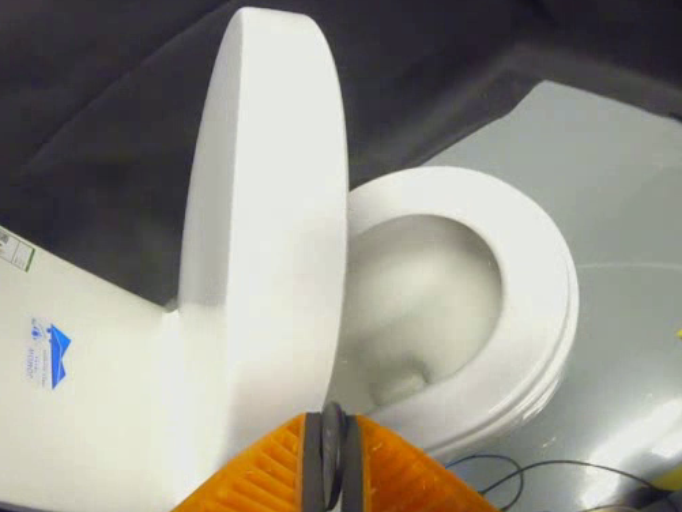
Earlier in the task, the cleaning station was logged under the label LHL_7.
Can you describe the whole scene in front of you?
A white toilet with its lid raised stands on a shiny grey surface, with black fabric behind it. The tank on the left has a blue logo on it, and thin dark cables lie at the lower right. The orange and black gripper fingers are at the bottom of the view.
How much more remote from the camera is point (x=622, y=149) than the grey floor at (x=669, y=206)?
~0.121 metres
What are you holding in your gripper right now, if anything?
Nothing that can be seen
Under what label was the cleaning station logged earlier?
LHL_7
